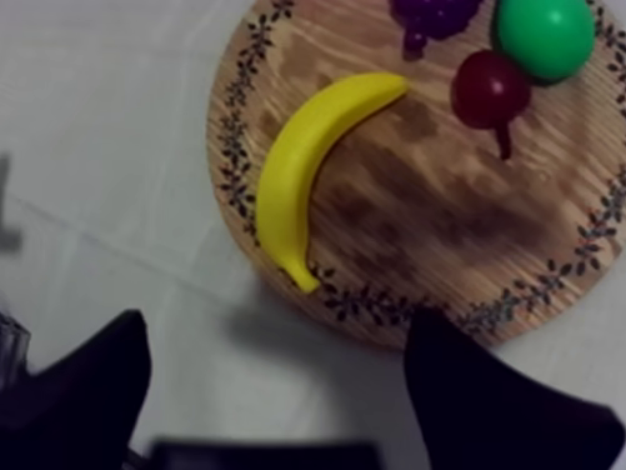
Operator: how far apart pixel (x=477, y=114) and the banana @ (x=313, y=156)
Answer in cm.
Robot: 10.4 cm or so.
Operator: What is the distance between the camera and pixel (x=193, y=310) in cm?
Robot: Close to 34.0 cm.
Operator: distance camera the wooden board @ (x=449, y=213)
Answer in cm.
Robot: Maybe 29.7 cm.
